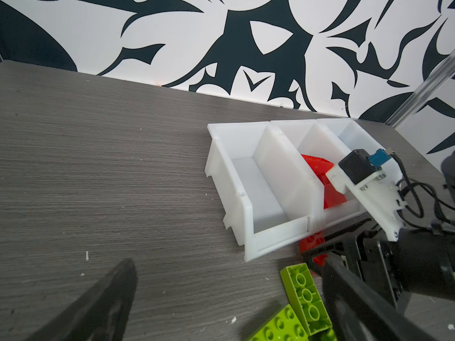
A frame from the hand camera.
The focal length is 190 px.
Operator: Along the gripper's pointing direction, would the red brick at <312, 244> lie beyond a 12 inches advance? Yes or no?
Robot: No.
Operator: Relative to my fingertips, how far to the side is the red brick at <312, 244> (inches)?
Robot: Right: 4.9 inches.
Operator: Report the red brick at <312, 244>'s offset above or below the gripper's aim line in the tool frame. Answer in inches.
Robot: Down: 5.2 inches.
